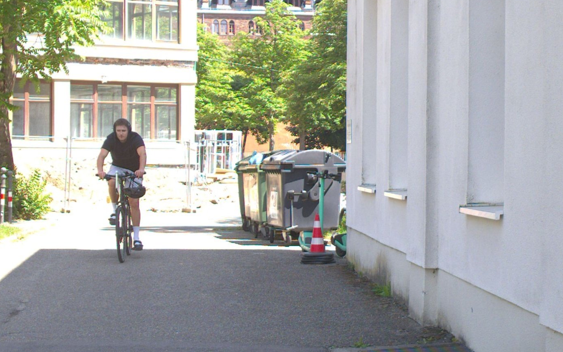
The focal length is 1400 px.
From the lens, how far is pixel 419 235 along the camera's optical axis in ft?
39.0

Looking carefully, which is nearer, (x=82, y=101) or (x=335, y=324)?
(x=335, y=324)

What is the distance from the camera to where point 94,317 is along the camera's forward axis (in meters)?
12.4

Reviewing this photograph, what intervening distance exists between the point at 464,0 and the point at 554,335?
11.5 feet

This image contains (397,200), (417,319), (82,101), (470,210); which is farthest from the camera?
(82,101)

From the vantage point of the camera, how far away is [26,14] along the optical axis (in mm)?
26176

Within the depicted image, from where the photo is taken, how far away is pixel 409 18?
13.8 meters

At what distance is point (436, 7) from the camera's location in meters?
11.1

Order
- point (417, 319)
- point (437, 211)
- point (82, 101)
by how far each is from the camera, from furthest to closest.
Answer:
1. point (82, 101)
2. point (417, 319)
3. point (437, 211)

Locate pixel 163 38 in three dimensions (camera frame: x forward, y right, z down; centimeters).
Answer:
(5970, -504, -584)

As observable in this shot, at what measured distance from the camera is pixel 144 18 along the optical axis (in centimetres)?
6556

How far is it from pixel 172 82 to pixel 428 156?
161ft

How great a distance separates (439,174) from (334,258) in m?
6.44

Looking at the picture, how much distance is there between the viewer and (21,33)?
1152 inches

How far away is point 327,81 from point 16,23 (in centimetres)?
4479

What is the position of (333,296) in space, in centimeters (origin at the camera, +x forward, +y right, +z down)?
(1395, 52, 120)

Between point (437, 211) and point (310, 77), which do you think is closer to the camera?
point (437, 211)

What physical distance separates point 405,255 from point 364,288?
1395mm

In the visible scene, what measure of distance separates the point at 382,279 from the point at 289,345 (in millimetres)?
4362

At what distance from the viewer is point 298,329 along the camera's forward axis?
11511mm

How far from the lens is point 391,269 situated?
1433 centimetres

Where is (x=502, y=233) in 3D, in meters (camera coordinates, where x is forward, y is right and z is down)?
(9.17, 1.45, 0.37)

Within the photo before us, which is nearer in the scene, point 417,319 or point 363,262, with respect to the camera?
point 417,319
